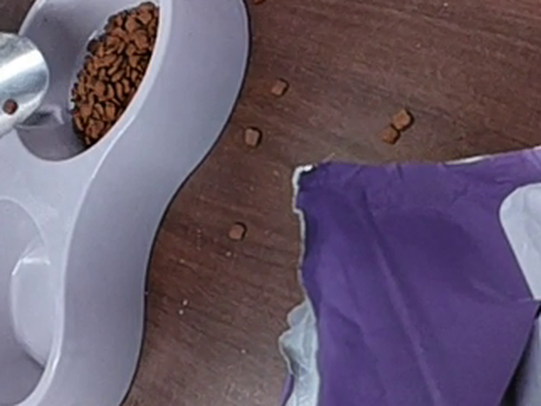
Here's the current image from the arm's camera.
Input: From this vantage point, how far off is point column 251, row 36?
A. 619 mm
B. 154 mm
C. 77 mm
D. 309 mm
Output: D. 309 mm
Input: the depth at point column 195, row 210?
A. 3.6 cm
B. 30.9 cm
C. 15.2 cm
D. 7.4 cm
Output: B. 30.9 cm
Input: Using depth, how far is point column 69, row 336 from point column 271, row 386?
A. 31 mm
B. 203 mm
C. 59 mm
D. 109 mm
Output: D. 109 mm
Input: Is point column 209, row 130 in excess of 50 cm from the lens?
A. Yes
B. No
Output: B. No
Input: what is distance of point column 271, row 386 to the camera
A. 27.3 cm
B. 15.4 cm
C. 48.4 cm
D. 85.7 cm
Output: A. 27.3 cm
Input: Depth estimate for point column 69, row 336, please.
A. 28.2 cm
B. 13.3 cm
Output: A. 28.2 cm
